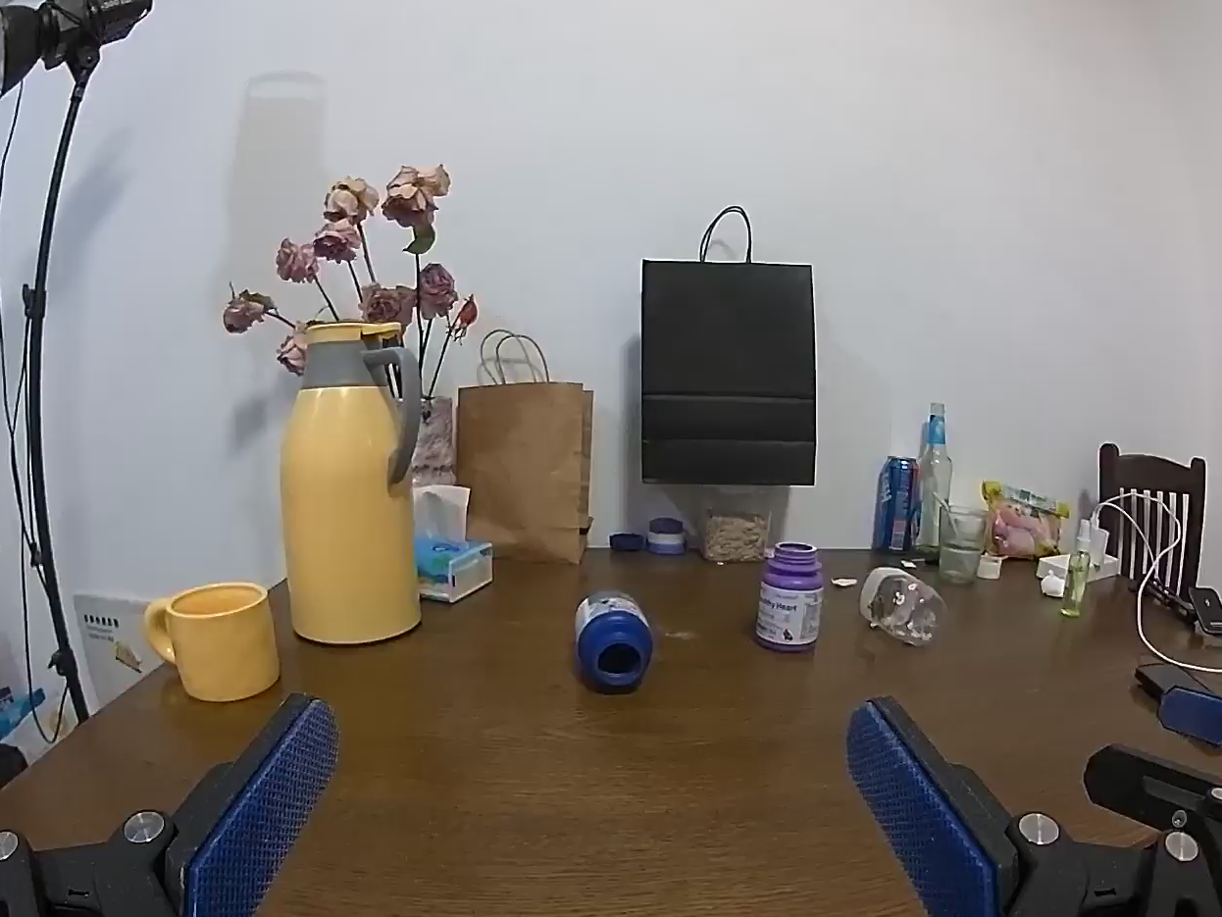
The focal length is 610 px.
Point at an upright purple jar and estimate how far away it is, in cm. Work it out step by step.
Position in the image: (789, 598)
Edge pixels: (784, 653), (798, 543)
Span in pixels = √((798 − 784)² + (653 − 543)²) = 111 px
Physical span ≈ 10.7 cm
Depth = focal length × physical span / span in pixels = 610 × 10.7 / 111 = 58.8 cm
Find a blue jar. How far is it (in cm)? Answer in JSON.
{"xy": [615, 640], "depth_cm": 46.4}
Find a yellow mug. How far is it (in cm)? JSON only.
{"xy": [218, 640], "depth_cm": 39.9}
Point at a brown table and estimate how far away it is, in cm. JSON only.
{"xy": [595, 832], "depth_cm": 30.7}
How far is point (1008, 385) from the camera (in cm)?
93.5
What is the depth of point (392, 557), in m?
0.557
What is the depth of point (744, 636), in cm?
60.4
